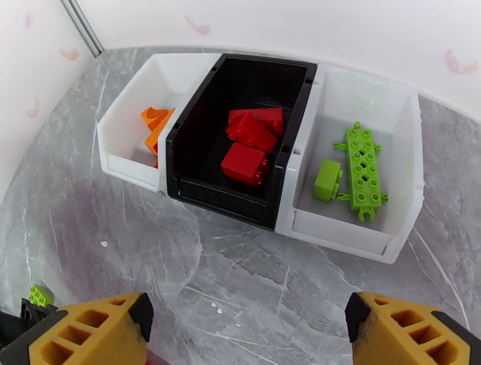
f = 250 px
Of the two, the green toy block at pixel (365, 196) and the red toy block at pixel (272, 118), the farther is the red toy block.
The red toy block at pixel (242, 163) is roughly 4.6 cm across.
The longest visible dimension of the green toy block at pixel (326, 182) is 4.1 cm.
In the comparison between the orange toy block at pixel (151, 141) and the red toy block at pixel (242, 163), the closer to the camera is the red toy block.
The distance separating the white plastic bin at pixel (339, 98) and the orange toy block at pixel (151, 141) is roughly 23.7 cm.
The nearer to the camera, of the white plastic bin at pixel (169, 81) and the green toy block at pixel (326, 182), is the green toy block.
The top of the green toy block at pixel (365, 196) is 2.6 cm above the work surface.
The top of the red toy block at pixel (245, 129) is 5.8 cm above the work surface.
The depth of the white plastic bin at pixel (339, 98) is 27.0 cm.
